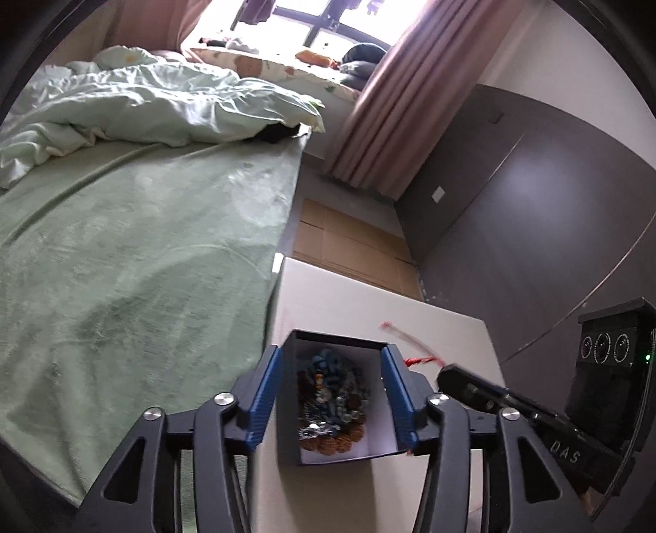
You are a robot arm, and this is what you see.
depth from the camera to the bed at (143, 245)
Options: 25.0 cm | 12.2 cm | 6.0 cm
25.0 cm
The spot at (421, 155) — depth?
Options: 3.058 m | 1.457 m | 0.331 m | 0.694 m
1.457 m
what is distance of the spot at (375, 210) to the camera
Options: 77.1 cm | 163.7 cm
163.7 cm
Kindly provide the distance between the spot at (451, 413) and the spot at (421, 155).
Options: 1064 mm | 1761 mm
1761 mm
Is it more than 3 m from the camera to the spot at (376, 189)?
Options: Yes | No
No
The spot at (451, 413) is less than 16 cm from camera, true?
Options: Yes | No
Yes
